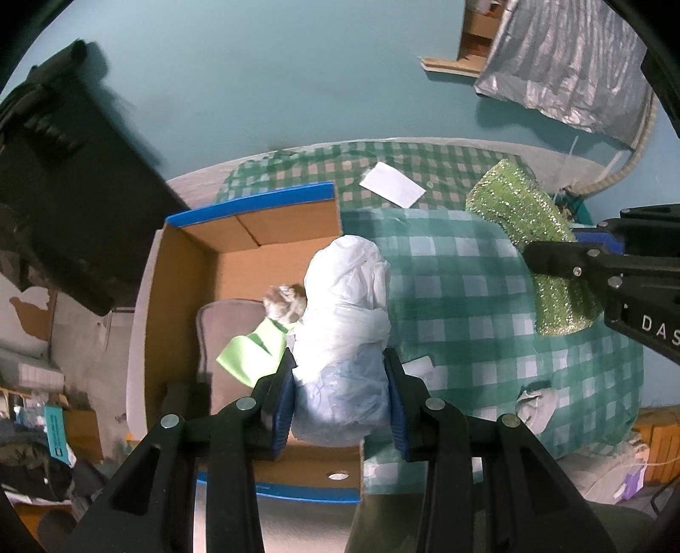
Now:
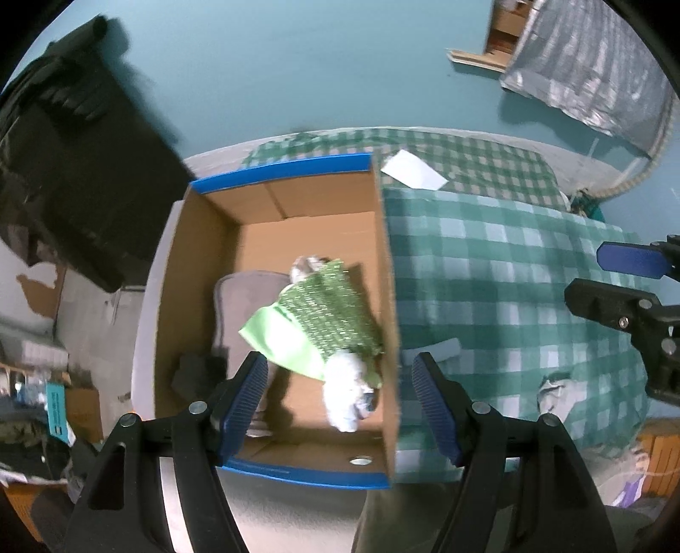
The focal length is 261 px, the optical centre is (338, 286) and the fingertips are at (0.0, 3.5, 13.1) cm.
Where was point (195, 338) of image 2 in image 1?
[180, 365]
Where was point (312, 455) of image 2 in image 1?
[290, 471]
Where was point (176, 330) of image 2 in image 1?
[162, 359]
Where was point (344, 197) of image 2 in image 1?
[312, 224]
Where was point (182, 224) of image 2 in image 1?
[162, 256]
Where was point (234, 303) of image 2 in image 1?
[214, 330]
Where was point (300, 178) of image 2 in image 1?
[268, 209]
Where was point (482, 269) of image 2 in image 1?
[453, 285]
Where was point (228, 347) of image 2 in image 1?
[211, 373]
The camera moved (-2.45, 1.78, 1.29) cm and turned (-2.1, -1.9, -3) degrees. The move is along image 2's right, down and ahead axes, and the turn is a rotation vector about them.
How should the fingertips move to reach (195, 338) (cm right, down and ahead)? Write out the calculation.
In image 1: (180, 365)
Lens distortion: too large to triangulate
Estimated depth: about 27.0 cm
Right of the camera: about -16.8 cm
Down from the camera: about 6.2 cm
From the fingertips = (right, down, depth) - fingertips = (-16.8, 6.2, 27.0) - (0.0, 3.5, 13.1) = (-16.8, 2.7, 13.9) cm
Is that point where the fingertips would close? no
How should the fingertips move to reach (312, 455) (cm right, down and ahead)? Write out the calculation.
In image 1: (290, 471)
Lens distortion: too large to triangulate
Estimated depth: about 21.9 cm
Right of the camera: about -2.6 cm
Down from the camera: about 16.8 cm
From the fingertips = (right, down, depth) - fingertips = (-2.6, 16.8, 21.9) - (0.0, 3.5, 13.1) = (-2.6, 13.3, 8.8) cm
Is that point where the fingertips would close? no
